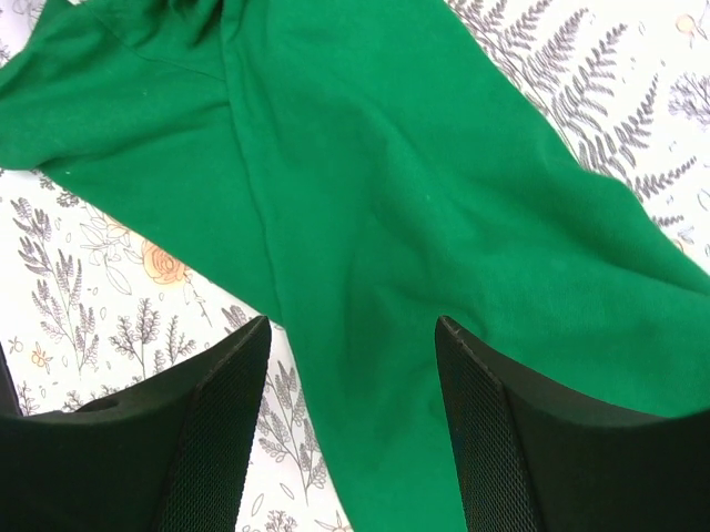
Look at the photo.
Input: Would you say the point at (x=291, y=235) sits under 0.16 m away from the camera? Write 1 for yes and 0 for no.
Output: 0
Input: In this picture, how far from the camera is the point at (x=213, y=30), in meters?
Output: Approximately 0.225 m.
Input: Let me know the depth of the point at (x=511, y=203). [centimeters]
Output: Roughly 20.1 cm from the viewpoint.
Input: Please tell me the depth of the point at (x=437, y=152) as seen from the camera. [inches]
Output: Around 8.1 in.
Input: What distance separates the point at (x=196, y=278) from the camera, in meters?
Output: The camera is 0.235 m from the point at (x=196, y=278).
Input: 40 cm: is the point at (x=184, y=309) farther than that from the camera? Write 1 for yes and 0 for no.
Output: 0
